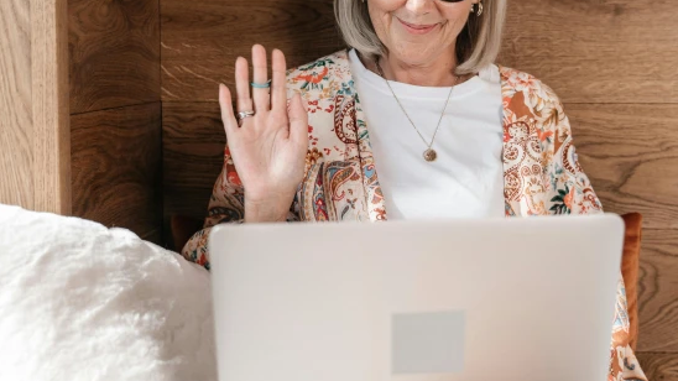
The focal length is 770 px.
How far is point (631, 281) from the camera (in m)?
1.494
